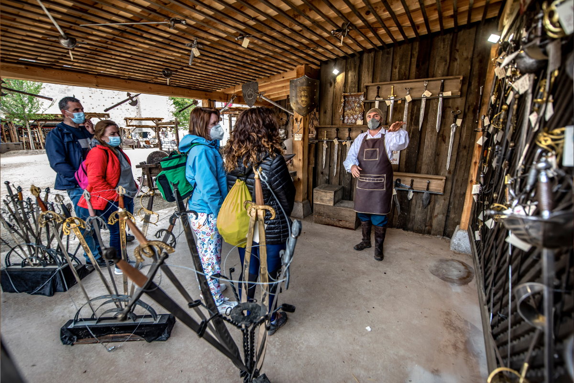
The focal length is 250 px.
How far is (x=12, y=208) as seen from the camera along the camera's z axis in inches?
117

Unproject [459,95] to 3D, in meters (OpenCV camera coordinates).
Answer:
(2.22, -1.24, 3.27)

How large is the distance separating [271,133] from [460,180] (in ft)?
10.1

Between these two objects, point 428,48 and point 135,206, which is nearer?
point 428,48

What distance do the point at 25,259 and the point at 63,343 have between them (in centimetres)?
113

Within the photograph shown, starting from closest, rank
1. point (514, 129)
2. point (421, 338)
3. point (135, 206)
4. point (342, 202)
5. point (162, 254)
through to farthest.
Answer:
1. point (162, 254)
2. point (514, 129)
3. point (421, 338)
4. point (342, 202)
5. point (135, 206)

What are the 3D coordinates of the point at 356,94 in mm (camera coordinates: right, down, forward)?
(1106, -1557, 4059)

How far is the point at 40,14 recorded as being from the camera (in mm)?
2414

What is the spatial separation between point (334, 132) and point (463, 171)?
6.50 feet

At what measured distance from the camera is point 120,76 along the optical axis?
15.6ft

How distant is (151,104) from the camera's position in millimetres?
22109

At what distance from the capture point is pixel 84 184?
99.3 inches

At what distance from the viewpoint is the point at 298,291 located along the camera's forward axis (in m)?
2.49

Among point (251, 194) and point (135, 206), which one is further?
point (135, 206)

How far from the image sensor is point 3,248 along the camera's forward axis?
117 inches

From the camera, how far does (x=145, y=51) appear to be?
3.50 metres

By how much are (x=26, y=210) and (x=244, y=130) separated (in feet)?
11.1

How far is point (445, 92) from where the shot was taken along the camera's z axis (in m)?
3.35

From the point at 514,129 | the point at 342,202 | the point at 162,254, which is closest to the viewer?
the point at 162,254

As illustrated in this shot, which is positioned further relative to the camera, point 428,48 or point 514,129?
point 428,48

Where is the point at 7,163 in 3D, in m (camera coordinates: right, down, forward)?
(-0.98, -0.10, 0.89)

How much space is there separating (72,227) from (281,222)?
52.6 inches

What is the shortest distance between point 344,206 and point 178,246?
8.35ft
